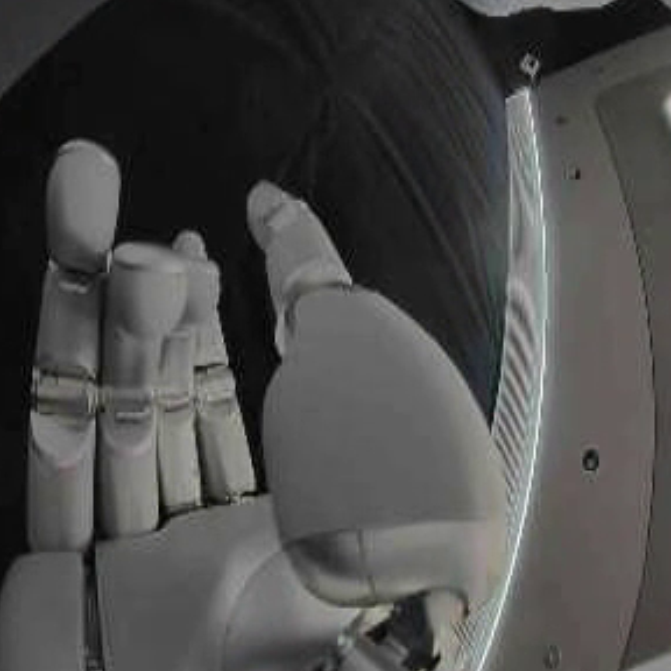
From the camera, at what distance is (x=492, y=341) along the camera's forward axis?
1.862 metres

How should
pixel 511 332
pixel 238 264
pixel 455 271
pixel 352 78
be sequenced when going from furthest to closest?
pixel 511 332 > pixel 455 271 > pixel 352 78 > pixel 238 264

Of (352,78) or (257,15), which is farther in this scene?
(352,78)

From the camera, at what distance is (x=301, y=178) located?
0.780m

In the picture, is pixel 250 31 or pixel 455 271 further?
pixel 455 271

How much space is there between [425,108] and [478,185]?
66.3 cm

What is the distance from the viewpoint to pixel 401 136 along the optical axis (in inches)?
45.69

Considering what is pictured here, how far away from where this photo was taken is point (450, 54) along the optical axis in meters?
1.716

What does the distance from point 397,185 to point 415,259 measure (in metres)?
0.234

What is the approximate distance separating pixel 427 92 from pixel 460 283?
0.770 m

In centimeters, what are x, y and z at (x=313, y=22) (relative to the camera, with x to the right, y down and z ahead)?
(-2.4, -81.5, 82.6)

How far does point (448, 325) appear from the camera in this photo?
54.61 inches

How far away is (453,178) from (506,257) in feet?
3.190

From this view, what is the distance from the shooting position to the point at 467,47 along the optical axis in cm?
202.9

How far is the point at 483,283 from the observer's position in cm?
175.6

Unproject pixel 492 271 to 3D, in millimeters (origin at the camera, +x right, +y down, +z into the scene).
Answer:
(1017, -309, 1901)

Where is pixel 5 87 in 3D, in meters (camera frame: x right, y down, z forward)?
(-0.258, -0.168, 0.122)

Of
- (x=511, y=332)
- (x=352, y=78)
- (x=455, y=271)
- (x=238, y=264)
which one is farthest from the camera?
(x=511, y=332)

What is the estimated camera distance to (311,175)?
2.640 feet

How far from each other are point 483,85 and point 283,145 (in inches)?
94.31

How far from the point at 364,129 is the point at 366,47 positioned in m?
0.335

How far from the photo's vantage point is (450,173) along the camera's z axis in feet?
4.892

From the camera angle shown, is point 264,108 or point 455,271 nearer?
point 264,108
